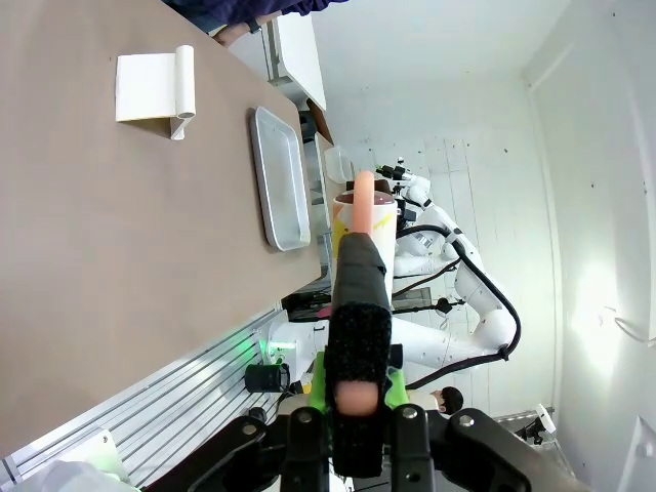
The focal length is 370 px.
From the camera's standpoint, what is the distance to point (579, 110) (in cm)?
228.3

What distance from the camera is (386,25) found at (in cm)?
245.9

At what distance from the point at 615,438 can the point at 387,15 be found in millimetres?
3757

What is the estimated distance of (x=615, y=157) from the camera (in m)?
1.946

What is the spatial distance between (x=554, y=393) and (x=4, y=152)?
4.608 metres

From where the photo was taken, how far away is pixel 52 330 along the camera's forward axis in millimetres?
321

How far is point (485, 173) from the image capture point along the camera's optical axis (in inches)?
134.12

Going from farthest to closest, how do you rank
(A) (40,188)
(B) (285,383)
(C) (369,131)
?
(C) (369,131) → (B) (285,383) → (A) (40,188)

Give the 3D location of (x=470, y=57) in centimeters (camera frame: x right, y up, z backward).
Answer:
(138.3, 180.3, -290.5)

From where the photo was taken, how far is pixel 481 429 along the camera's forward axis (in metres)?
0.093

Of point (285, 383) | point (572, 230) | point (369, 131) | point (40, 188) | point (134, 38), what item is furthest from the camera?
point (369, 131)

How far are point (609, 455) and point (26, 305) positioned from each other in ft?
11.910

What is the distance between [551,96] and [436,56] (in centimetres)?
112.8

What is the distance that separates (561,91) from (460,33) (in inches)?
39.12

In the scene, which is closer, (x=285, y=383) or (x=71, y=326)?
(x=71, y=326)

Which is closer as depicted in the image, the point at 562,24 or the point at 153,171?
the point at 153,171

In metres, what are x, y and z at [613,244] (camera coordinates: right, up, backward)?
(2.173, 0.071, -2.159)

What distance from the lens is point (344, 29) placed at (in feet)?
8.272

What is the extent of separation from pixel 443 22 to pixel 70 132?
2905mm

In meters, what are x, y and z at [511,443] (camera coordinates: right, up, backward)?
(0.054, -0.054, -0.087)

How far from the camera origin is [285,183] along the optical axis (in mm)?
985

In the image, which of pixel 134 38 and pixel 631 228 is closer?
pixel 134 38

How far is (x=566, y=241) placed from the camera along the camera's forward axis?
298.0 centimetres
